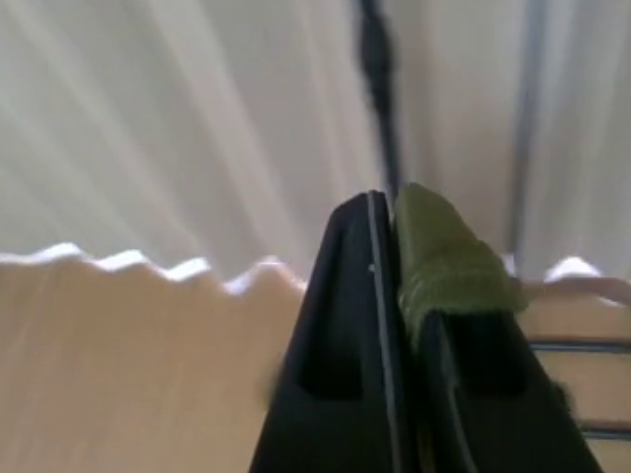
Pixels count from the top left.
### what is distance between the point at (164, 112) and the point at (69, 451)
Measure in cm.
76.2 centimeters

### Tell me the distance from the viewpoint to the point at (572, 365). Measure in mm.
1146 millimeters

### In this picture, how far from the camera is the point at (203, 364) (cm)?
133.5 centimeters

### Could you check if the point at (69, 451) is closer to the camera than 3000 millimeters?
yes

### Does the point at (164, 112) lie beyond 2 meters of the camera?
no

